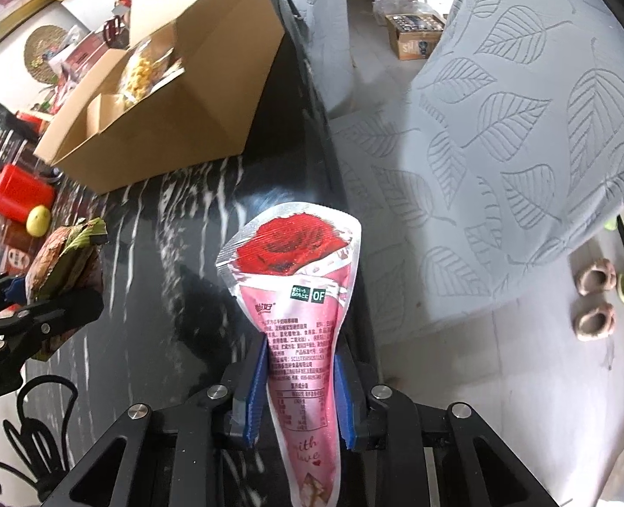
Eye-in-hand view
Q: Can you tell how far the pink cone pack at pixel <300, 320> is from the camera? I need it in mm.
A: ~111 mm.
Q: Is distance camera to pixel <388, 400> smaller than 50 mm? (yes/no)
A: No.
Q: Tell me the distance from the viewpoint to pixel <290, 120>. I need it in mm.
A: ~203 mm.
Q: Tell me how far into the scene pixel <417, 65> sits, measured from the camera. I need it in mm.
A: ~1158 mm.
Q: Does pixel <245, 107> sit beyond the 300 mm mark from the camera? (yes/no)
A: No.
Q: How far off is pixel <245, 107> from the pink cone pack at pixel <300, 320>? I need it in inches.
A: ~7 in.
